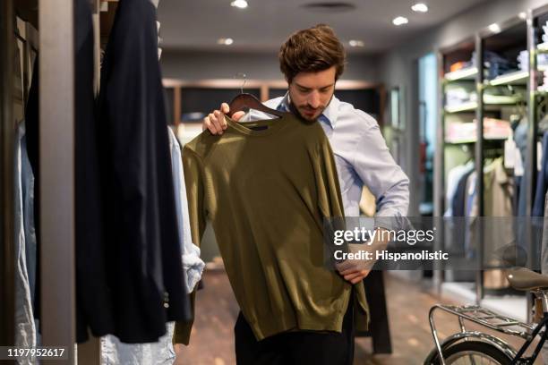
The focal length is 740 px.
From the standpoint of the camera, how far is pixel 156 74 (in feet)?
4.35

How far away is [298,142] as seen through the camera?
6.75 feet

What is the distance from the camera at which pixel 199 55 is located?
15.4 ft

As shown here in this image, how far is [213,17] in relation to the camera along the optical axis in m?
4.49

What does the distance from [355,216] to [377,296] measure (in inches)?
69.6

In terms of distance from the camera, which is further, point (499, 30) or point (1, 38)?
point (499, 30)

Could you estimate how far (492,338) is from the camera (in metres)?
2.65

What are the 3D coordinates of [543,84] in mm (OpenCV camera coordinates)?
(1720, -625, 4703)

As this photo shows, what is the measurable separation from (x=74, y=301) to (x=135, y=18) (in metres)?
0.51

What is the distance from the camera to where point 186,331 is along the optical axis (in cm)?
212

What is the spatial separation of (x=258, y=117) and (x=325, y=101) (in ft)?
0.71

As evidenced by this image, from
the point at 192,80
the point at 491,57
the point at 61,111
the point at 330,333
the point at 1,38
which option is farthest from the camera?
the point at 491,57

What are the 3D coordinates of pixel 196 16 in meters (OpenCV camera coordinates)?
(-0.46, -0.99, 4.41)

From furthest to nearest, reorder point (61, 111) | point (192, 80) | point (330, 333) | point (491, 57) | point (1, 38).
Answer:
point (491, 57) > point (192, 80) > point (330, 333) > point (1, 38) > point (61, 111)

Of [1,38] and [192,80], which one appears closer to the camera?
[1,38]

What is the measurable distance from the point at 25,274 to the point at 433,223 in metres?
1.37

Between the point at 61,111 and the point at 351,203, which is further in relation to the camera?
the point at 351,203

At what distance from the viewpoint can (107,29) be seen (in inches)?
99.3

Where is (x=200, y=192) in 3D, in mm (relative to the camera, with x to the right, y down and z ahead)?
(-211, 29, 2105)

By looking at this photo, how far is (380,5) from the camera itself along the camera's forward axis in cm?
445

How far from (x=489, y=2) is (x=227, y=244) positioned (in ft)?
13.4

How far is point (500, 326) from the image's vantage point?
254 centimetres

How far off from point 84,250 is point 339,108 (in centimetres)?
106
